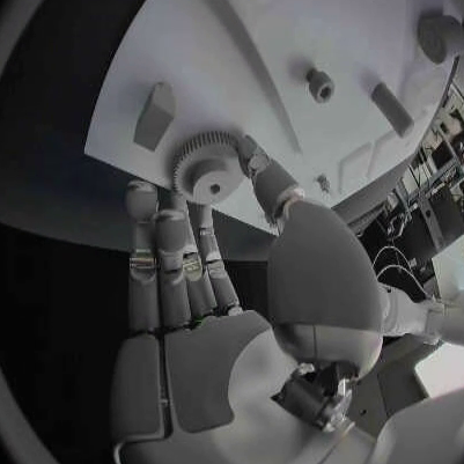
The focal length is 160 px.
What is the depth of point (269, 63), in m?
0.061
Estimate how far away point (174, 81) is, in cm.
6.7
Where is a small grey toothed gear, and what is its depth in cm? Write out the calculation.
Location: (206, 170)
Edges: (199, 134), (212, 204)
Apparent size = sqrt((212 - 199)^2 + (204 - 134)^2) = 71 px
Actual size ≈ 5.2 cm
Distance from the camera = focal length * actual size / apparent size = 160 * 5.2 / 71 = 11.7 cm
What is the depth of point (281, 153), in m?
0.143
